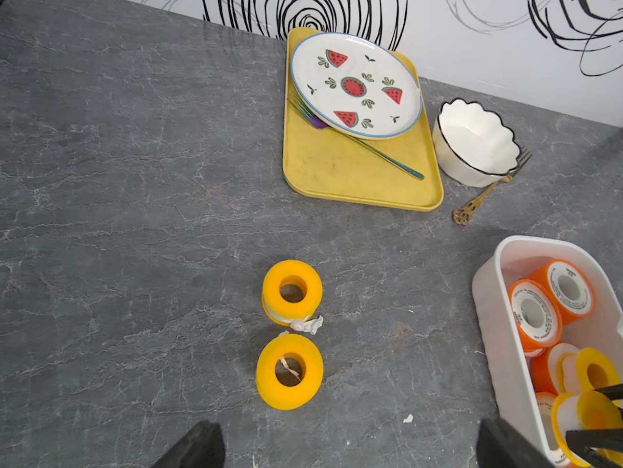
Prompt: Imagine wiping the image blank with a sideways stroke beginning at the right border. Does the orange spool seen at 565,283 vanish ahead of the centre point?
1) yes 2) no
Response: 1

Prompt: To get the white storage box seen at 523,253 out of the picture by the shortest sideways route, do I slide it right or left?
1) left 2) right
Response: 2

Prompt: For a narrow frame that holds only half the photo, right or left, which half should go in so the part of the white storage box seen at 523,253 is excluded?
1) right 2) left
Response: 2

